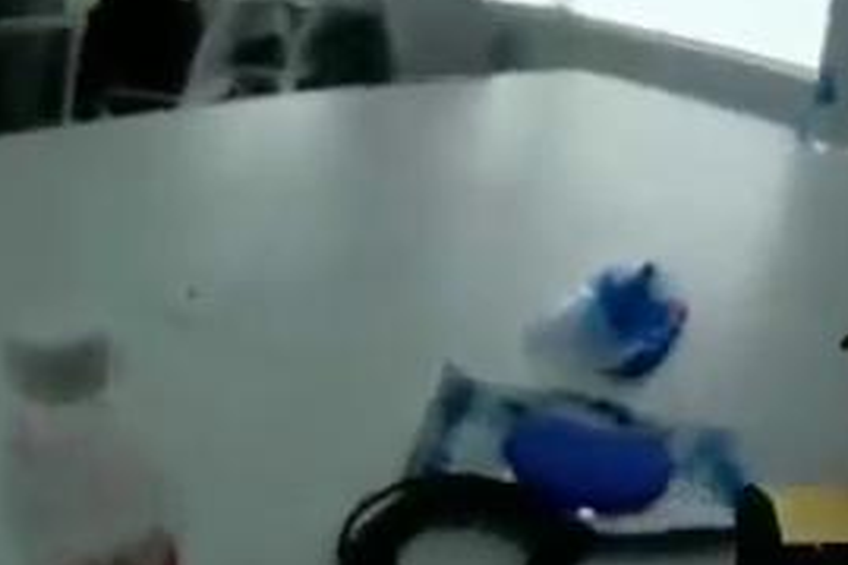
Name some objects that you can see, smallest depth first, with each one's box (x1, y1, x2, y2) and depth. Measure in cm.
- blue oval object: [501, 413, 675, 514]; 35.3 cm
- crumpled blue plastic wrapper: [404, 366, 750, 540]; 39.4 cm
- crumpled blue plastic wrapper: [530, 262, 687, 379]; 50.4 cm
- clear water bottle: [798, 66, 842, 152]; 154.4 cm
- gray chair: [293, 3, 394, 92]; 281.9 cm

